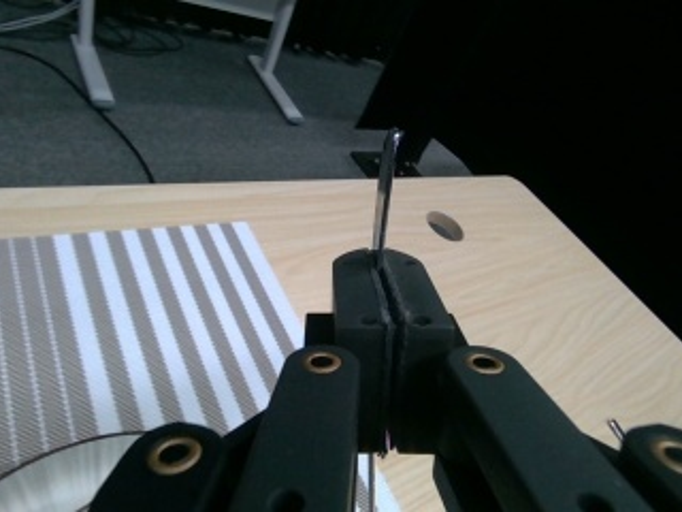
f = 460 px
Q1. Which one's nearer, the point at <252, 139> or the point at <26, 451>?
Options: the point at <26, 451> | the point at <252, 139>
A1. the point at <26, 451>

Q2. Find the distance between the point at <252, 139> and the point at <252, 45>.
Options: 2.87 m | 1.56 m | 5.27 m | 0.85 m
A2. 0.85 m

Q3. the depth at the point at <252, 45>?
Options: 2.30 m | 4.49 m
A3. 2.30 m

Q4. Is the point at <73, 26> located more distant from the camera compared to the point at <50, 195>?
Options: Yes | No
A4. Yes

